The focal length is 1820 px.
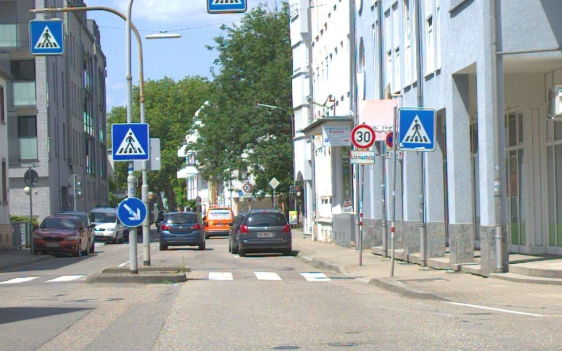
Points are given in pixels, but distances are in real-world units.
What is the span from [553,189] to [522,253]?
4.71 meters

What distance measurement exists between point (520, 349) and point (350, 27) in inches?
1888

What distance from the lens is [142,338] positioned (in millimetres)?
19989

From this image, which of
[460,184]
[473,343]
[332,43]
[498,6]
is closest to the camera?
[473,343]

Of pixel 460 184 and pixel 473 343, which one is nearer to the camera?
pixel 473 343

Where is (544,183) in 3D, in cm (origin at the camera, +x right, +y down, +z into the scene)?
(534, 17, 3702)

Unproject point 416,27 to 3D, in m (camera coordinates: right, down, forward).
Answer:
(3.33, -3.61, 45.13)

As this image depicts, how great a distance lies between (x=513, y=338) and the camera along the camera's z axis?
18.5 m

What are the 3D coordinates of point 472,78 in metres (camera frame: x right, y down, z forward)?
(3.86, -1.94, 36.73)

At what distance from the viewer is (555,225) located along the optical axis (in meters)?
37.1

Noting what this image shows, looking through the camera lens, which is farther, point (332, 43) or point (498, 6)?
point (332, 43)

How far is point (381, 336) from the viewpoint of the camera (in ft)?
63.4

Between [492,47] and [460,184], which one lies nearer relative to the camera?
[492,47]

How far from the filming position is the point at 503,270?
1286 inches

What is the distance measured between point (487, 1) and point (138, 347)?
55.3 ft

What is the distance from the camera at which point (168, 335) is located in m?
20.7

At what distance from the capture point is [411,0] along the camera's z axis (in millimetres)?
46661

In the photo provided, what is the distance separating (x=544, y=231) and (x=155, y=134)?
8131mm

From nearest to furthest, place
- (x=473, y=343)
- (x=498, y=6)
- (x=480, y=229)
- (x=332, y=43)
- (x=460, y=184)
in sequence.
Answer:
(x=473, y=343), (x=498, y=6), (x=480, y=229), (x=460, y=184), (x=332, y=43)

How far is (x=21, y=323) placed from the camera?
2343 cm

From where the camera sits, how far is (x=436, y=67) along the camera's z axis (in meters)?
41.1

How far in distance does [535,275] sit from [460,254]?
9.55 meters

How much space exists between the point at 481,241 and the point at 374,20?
20.5 m
